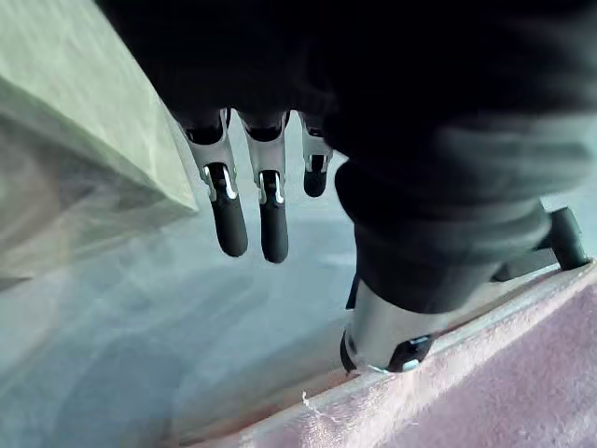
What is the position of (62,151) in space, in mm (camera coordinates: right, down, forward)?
(-109, -36, 125)

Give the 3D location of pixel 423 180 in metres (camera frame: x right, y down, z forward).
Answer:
(0.021, -0.010, 0.051)

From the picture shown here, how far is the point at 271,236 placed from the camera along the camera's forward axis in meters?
0.148

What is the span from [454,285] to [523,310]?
0.114 metres

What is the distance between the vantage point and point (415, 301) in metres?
0.073

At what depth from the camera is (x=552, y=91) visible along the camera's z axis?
3.9 centimetres

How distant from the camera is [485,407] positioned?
0.457 feet

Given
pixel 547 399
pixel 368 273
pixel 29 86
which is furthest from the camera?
pixel 547 399

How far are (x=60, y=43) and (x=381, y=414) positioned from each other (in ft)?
0.717

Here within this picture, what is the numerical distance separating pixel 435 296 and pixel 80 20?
7.30 inches

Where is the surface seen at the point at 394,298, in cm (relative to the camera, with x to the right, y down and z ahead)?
(2.3, 1.7, 7.6)

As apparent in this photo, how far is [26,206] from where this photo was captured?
5.87 inches

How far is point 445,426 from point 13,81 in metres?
0.228

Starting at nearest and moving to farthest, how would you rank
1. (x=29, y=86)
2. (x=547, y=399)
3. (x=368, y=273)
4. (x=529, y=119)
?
1. (x=529, y=119)
2. (x=368, y=273)
3. (x=29, y=86)
4. (x=547, y=399)

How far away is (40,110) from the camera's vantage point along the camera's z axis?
104 millimetres

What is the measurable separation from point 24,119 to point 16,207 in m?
0.070

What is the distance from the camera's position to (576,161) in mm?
48

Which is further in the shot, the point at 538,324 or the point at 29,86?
the point at 538,324

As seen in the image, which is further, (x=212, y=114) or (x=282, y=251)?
(x=282, y=251)

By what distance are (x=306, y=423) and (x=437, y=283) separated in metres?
0.117

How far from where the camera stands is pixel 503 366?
0.464 ft

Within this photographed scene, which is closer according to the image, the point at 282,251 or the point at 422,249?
the point at 422,249

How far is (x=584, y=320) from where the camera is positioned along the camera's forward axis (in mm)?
141
